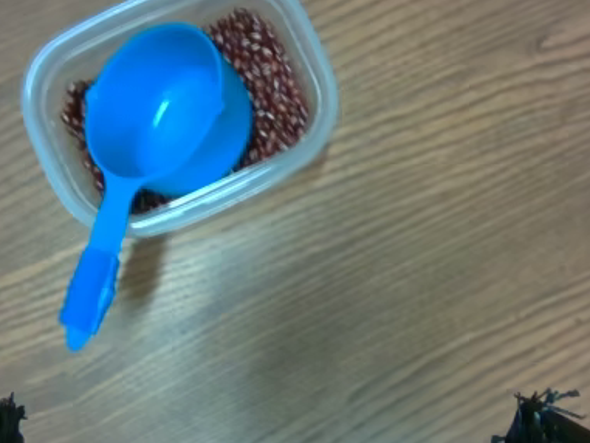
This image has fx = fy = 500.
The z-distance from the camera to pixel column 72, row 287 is 10 in.
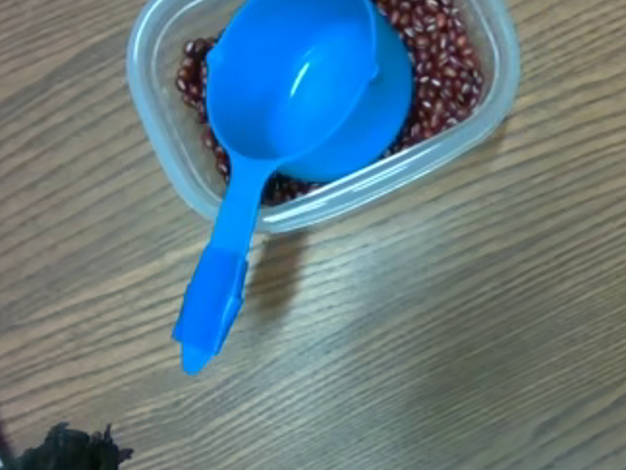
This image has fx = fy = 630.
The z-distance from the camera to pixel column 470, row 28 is 11 in.
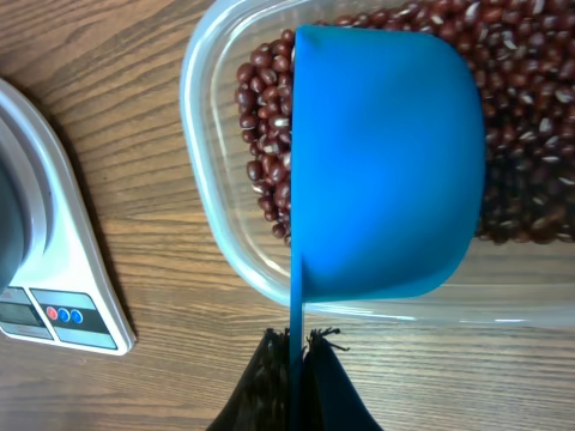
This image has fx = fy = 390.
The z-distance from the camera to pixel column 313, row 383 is 3 in.
